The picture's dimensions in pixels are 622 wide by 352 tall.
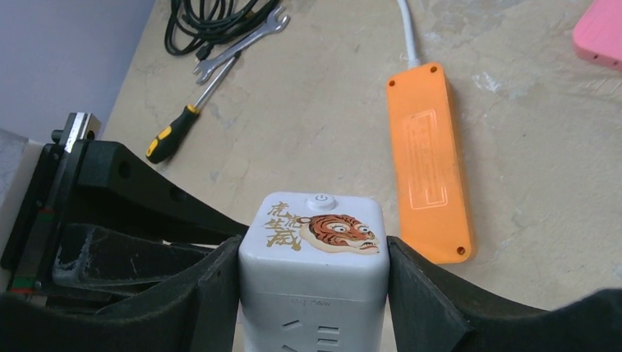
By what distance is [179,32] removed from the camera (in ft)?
1.91

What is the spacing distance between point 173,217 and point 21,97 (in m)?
0.58

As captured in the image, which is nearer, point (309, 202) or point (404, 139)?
point (309, 202)

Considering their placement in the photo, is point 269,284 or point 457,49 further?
point 457,49

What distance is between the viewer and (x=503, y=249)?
25.9 cm

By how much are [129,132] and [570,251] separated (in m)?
0.62

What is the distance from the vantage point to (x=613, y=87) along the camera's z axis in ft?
0.79

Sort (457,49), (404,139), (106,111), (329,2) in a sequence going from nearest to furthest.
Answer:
(404,139)
(457,49)
(329,2)
(106,111)

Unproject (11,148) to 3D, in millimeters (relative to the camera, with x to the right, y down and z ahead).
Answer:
(-76, -7, 91)

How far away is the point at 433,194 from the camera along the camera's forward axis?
0.27m

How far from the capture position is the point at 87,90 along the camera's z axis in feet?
2.10

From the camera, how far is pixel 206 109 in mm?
496

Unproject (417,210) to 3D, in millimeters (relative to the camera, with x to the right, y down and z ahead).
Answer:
(82, 27, 270)

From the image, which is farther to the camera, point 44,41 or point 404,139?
point 44,41

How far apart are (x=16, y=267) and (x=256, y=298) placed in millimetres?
88

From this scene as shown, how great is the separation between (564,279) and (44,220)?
29.3 centimetres

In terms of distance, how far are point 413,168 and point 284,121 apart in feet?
0.59

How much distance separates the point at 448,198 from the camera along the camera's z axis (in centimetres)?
25.9

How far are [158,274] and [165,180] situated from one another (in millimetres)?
44

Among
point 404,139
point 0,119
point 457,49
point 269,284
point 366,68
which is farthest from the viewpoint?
point 0,119

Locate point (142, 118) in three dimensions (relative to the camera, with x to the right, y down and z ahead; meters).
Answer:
(-0.276, -0.094, 0.588)

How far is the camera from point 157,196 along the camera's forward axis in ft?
0.55

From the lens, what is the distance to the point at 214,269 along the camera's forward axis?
101 millimetres
